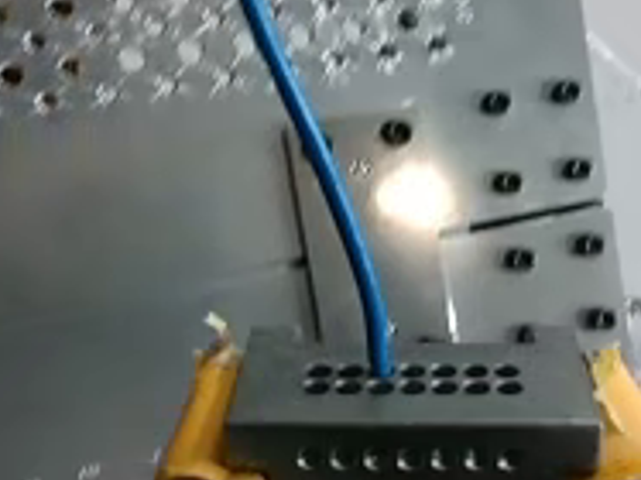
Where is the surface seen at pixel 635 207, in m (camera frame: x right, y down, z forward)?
(0.139, -0.014, 0.446)

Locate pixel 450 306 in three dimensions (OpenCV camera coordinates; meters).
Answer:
(0.049, 0.025, 0.382)

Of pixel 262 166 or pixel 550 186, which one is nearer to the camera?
pixel 262 166

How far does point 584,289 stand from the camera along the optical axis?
396mm

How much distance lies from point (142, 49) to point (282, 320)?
0.348ft

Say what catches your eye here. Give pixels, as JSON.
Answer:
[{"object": "thin blue cable", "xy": [296, 111]}, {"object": "dark grey connector block", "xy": [416, 409]}]

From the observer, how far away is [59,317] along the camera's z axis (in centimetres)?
35.6

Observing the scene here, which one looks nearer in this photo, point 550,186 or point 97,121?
point 97,121

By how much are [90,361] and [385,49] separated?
153mm

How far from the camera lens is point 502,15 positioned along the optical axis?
1.267ft

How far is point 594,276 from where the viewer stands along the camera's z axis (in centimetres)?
39.6

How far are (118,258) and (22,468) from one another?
77 mm

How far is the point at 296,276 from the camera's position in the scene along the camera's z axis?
37.3 cm

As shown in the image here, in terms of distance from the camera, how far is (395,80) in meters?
0.378

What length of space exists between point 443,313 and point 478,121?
0.241 feet

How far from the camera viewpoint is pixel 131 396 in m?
0.362

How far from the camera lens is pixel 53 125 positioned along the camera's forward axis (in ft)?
1.158
